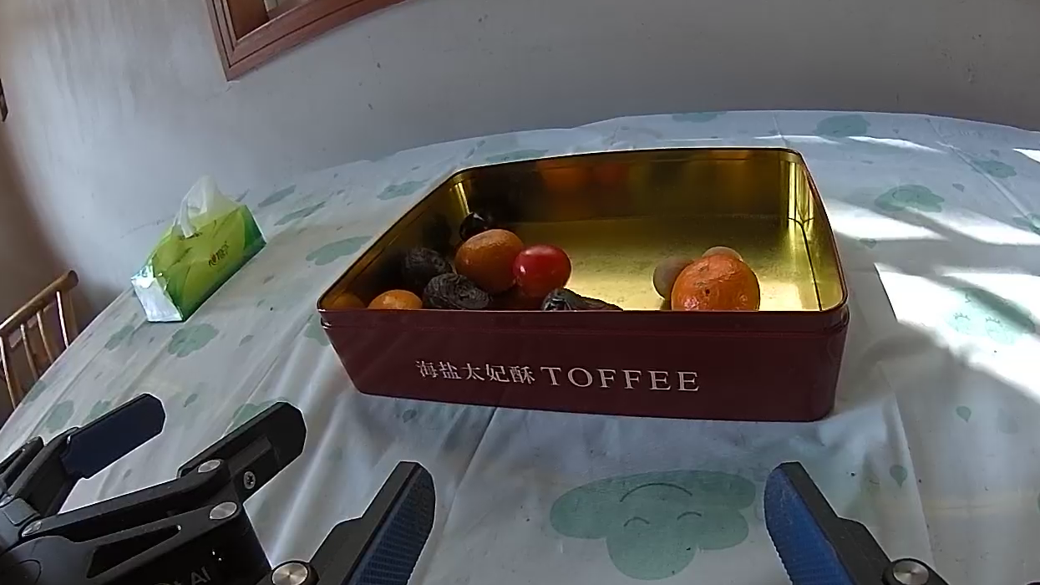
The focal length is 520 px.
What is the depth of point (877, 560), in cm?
7.2
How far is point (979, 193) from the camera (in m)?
0.317
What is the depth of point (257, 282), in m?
0.390
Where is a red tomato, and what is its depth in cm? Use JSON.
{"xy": [543, 267], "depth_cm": 26.9}
